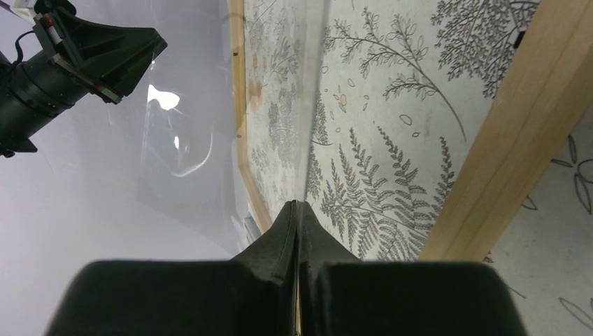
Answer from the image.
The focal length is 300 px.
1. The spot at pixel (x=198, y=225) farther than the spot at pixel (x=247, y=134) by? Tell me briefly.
Just about 13.6 cm.
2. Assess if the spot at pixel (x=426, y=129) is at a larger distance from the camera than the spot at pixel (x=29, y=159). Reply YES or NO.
NO
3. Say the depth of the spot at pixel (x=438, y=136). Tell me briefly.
That's 12.5 cm.
